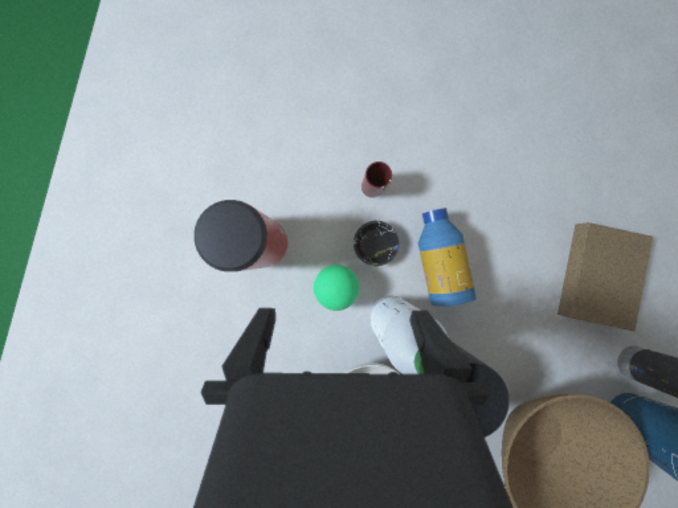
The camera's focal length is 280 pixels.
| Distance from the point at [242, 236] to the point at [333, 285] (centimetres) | 11.5 |
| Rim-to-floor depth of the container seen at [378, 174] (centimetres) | 5.0 |
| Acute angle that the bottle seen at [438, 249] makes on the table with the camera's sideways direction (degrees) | 78 |
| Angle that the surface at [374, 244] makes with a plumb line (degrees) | 90 |
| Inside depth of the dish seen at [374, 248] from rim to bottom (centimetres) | 1.5 |
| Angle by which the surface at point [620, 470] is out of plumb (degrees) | 30 |
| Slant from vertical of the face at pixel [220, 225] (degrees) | 90 |
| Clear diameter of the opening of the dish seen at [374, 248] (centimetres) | 5.2 |
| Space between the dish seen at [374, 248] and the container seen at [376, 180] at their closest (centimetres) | 3.3 |
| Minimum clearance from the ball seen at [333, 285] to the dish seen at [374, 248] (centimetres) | 1.8 |
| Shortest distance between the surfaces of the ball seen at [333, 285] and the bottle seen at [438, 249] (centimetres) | 8.3 |
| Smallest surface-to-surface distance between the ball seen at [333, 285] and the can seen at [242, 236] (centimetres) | 5.1 |
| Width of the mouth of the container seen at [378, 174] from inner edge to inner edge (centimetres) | 2.8 |
